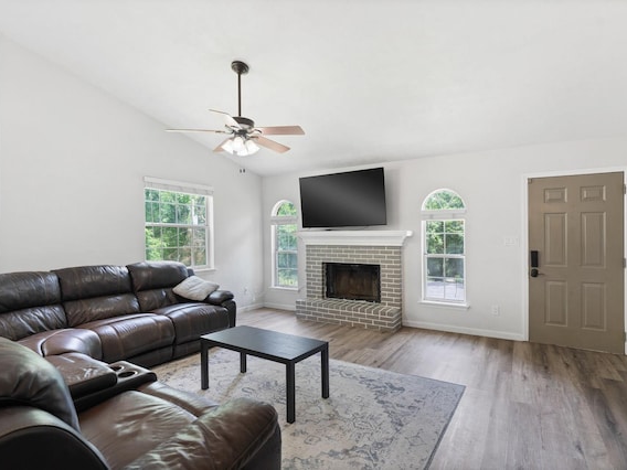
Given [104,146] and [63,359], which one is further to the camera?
[104,146]

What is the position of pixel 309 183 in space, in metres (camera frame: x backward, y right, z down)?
(-5.69, -0.05, -0.83)

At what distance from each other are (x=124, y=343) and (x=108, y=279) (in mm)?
1000

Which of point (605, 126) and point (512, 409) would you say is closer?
point (512, 409)

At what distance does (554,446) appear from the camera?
2.13m

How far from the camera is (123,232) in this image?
4649 mm

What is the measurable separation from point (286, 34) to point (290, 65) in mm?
406

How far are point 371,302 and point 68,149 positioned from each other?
4362 millimetres

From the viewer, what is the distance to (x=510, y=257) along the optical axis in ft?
13.9

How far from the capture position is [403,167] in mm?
5031

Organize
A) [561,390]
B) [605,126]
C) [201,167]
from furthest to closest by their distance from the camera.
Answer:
[201,167] → [605,126] → [561,390]

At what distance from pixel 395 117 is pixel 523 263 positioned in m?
2.35

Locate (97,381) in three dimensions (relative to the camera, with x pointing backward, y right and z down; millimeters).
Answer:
(-1807, -1082, 736)

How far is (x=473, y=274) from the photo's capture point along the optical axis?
453cm

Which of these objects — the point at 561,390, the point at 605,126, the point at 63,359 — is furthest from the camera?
the point at 605,126

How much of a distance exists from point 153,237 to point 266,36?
3249 millimetres

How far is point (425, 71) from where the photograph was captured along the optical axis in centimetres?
314

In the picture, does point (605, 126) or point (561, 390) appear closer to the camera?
point (561, 390)

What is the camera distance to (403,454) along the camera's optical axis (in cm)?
211

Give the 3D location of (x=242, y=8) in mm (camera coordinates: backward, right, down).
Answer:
(-2755, -551, -1771)

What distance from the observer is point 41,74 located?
13.0ft

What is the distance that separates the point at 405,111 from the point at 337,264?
2.70 meters

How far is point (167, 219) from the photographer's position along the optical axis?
5216 mm
